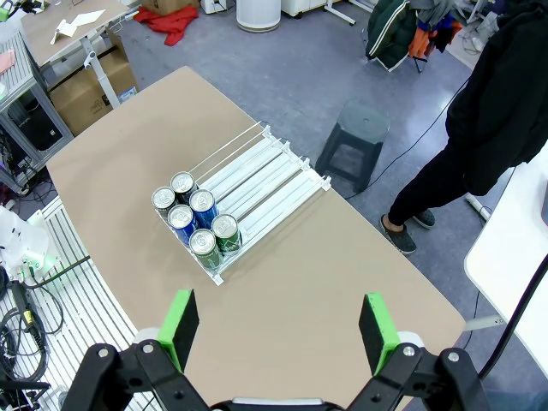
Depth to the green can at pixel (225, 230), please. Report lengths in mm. 589
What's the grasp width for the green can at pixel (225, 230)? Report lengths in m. 0.045
